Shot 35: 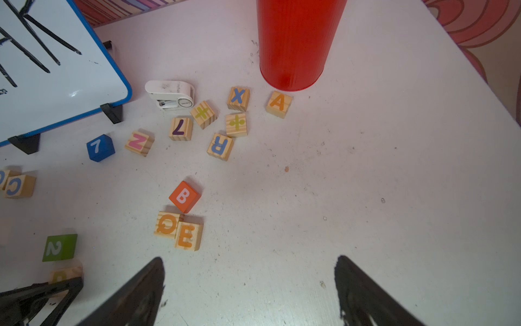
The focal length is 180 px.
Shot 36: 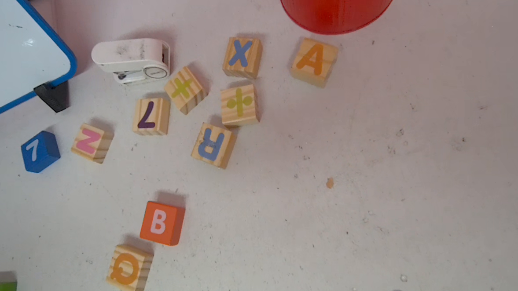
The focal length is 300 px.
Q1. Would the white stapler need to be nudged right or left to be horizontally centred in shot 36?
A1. right

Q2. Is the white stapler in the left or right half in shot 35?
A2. left

